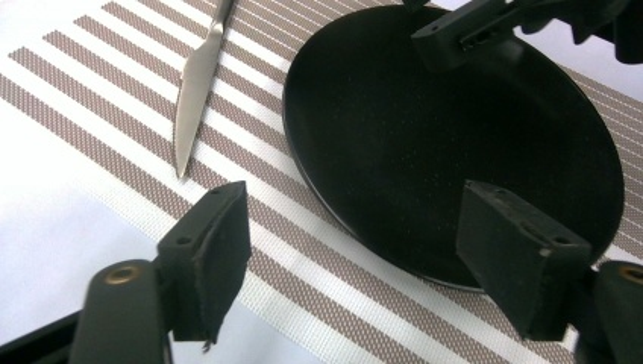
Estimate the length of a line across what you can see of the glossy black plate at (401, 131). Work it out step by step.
Physical size ≈ 20.2 cm
Opposite edges: (285, 88), (619, 215)
Size in the image = √((619 - 285)² + (215 - 88)²) = 357 px
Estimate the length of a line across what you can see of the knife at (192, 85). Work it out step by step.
Physical size ≈ 1.8 cm
Opposite edges: (182, 82), (209, 90)
Size in the image = √((209 - 182)² + (90 - 82)²) = 28 px
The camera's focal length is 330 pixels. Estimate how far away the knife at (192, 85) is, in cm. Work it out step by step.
Distance = focal length × physical size / size in the image = 330 × 1.8 / 28 = 21.2 cm
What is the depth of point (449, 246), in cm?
17.5
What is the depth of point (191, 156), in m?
0.191
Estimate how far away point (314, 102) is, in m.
0.203
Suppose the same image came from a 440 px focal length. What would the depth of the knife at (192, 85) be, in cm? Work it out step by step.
Distance = focal length × physical size / size in the image = 440 × 1.8 / 28 = 28.3 cm
